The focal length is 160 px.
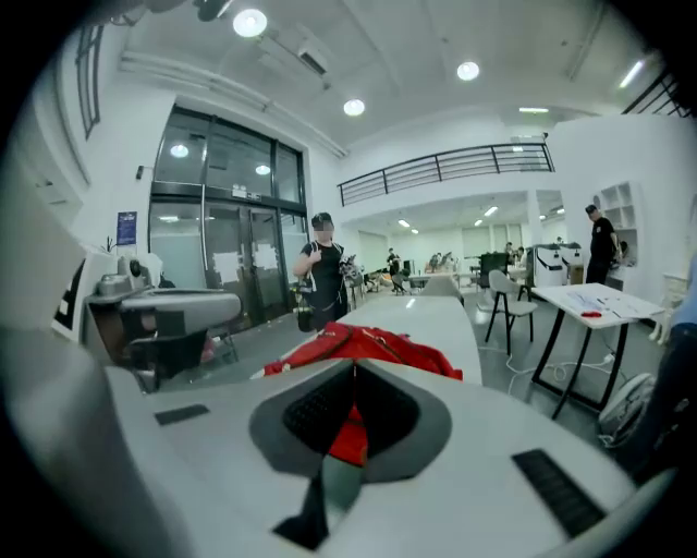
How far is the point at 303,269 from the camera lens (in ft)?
4.181

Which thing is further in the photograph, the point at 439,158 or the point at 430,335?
the point at 439,158

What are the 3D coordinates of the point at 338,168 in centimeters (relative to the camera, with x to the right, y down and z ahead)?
(-54.2, -365.2, 488.6)

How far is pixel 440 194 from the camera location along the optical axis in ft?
11.609

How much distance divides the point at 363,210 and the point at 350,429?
5021mm

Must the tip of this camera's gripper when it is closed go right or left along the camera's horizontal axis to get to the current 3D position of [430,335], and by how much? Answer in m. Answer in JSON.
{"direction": "right", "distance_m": 0.314}

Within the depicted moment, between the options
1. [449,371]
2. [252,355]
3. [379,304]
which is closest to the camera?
[449,371]

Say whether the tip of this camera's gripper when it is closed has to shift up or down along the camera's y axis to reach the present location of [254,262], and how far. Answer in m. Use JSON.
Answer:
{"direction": "up", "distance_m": 0.376}

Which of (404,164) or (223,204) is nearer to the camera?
(223,204)

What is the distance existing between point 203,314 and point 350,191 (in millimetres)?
5575

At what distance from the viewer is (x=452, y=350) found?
18.59 inches

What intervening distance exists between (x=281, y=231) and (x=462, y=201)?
445.8 cm

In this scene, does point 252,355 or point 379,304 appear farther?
point 252,355

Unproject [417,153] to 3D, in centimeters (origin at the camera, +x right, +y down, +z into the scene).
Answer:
(170.6, -337.3, 366.3)

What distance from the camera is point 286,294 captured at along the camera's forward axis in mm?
3670

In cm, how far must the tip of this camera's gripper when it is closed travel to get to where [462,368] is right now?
45.0

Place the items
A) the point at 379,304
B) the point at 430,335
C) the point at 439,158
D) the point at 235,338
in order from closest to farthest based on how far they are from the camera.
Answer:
the point at 430,335
the point at 379,304
the point at 235,338
the point at 439,158

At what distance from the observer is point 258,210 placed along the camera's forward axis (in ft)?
10.188

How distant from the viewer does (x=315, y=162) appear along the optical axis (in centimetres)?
404.2

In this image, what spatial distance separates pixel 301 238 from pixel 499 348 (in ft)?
14.703

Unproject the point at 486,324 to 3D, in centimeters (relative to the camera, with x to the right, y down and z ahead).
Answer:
(194.3, 68.3, 200.3)

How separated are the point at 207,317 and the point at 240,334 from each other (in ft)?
11.034

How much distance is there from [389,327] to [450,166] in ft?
14.970

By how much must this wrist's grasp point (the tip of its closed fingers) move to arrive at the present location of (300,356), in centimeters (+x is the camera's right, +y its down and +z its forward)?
(-11.7, 12.7, 23.7)

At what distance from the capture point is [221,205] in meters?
2.428

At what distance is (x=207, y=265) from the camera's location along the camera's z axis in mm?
2259

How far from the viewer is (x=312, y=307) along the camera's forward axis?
1.350 m
